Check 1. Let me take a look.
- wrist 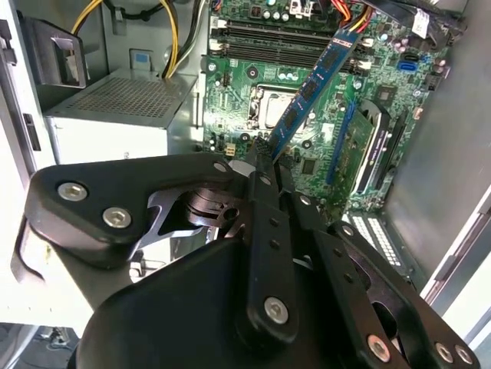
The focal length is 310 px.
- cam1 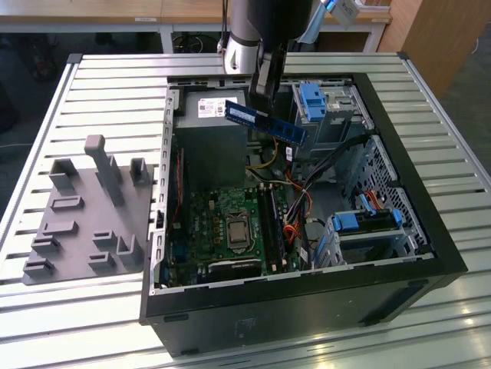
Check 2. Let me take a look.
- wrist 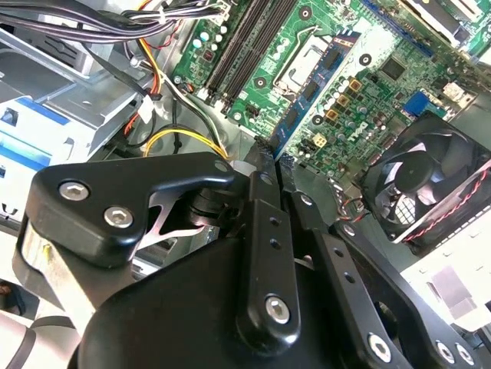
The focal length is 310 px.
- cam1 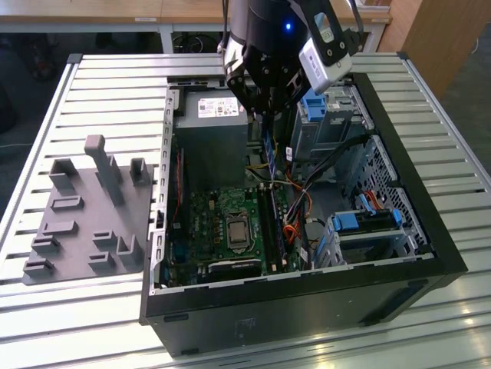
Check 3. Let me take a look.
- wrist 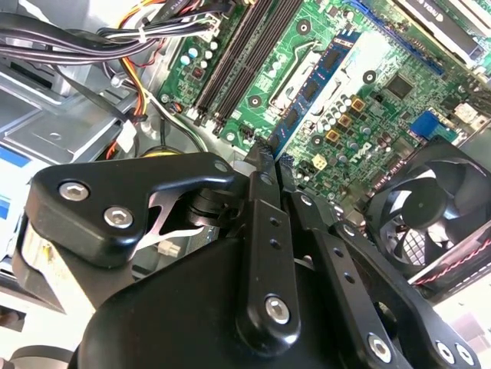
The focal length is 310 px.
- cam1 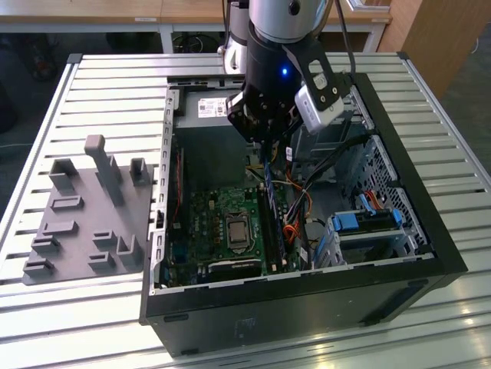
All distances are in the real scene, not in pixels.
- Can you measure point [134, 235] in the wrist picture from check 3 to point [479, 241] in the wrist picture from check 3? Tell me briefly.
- Approximately 20.3 centimetres.
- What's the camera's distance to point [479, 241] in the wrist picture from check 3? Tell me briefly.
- Close to 18.3 centimetres.
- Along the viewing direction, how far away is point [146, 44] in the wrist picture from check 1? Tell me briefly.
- Roughly 31.7 centimetres from the viewpoint.
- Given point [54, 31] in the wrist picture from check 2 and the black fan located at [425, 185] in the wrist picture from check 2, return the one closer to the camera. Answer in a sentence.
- Point [54, 31] in the wrist picture from check 2 is in front.
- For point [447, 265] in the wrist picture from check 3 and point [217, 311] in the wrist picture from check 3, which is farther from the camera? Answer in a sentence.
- My answer is point [447, 265] in the wrist picture from check 3.
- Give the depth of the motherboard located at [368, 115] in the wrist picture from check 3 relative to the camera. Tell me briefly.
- Somewhere near 29.1 centimetres.
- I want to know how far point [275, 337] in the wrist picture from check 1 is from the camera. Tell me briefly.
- About 6.0 centimetres from the camera.
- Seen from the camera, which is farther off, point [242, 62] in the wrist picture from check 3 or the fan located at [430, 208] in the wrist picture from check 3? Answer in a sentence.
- Point [242, 62] in the wrist picture from check 3 is further away.
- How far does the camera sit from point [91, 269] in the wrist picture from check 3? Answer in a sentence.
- I'd say 7.0 centimetres.
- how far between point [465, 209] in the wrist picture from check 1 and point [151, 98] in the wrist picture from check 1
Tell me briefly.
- roughly 29.0 centimetres
